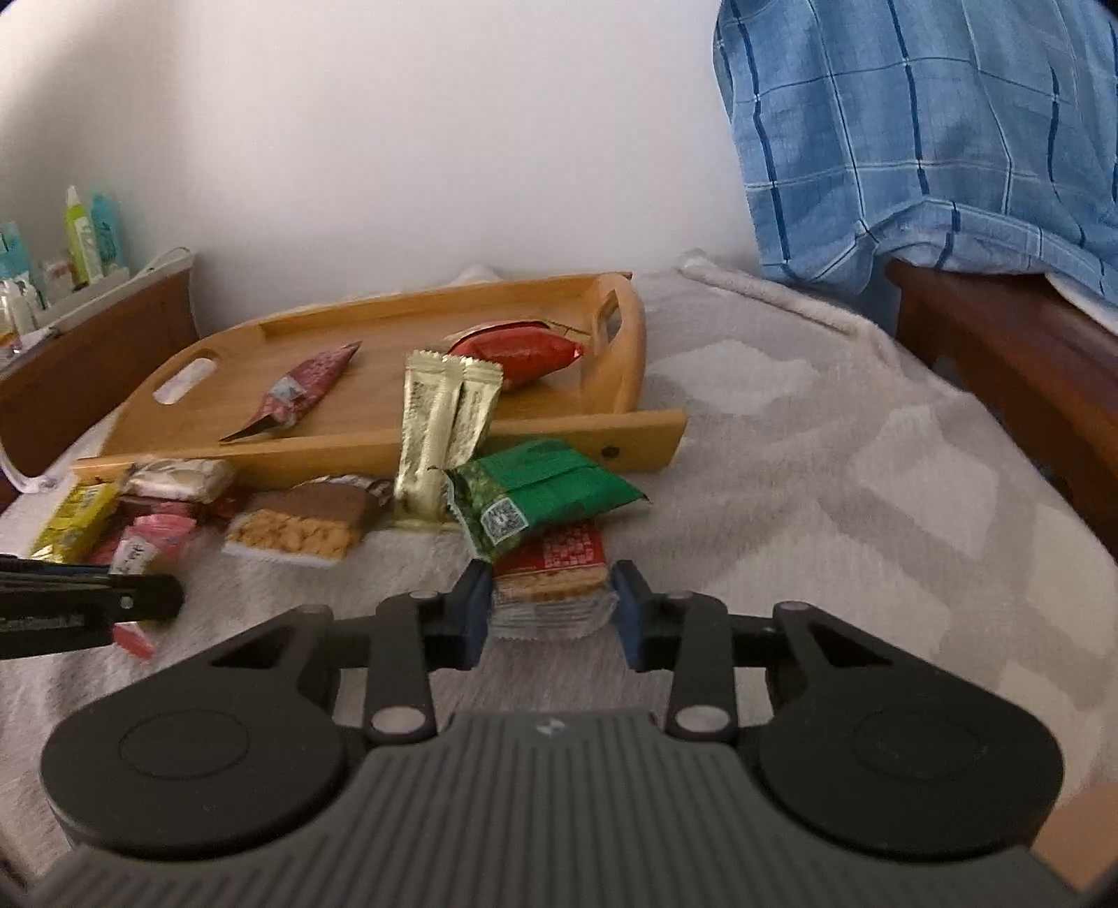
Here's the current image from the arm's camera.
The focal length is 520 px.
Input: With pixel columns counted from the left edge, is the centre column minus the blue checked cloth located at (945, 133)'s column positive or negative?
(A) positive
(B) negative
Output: (B) negative
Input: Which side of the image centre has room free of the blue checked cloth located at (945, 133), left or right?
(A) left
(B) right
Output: (A) left
